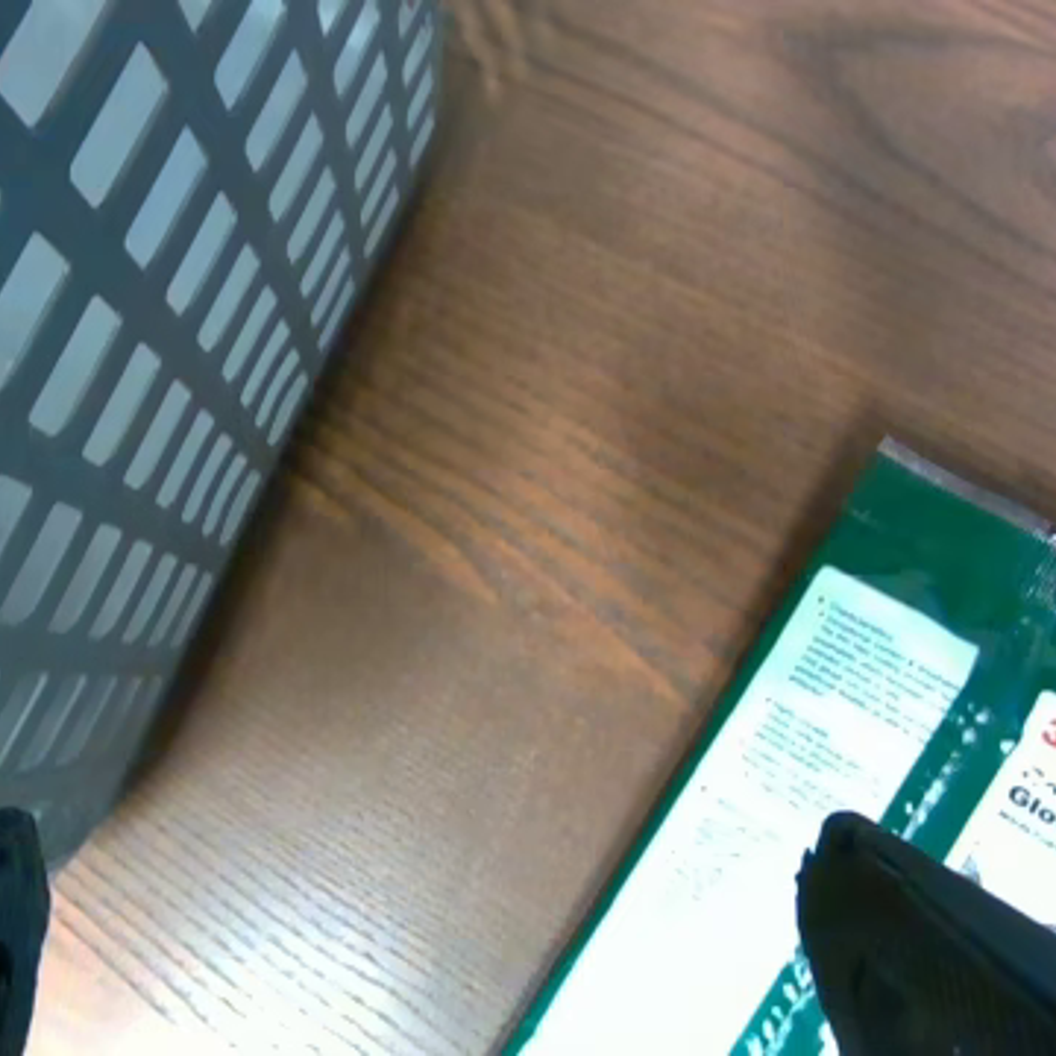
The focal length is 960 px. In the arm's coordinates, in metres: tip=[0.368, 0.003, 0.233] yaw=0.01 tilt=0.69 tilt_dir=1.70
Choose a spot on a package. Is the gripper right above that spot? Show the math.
Package: pixel (990, 693)
Where the gripper would land: (479, 787)
Offset right in the picture: about 0.152 m
Offset up in the picture: about 0.029 m
Picture right, in the arm's axes = (cos(yaw), sin(yaw)) = (cos(0.01), sin(0.01)) = (1.000, 0.010)
Picture up, in the arm's axes = (-sin(yaw), cos(yaw)) = (-0.010, 1.000)
Move = offset right * picture right + offset up * picture up = 0.152 * (1.000, 0.010) + 0.029 * (-0.010, 1.000) = (0.152, 0.031) m
Target = tip + move = (0.368, 0.003) + (0.152, 0.031) = (0.520, 0.034) m
Length of the move = sqrt(0.152^2 + 0.031^2) = 0.155 m
Lined up (within 0.02 m)? 0.155 >= 0.02, so no
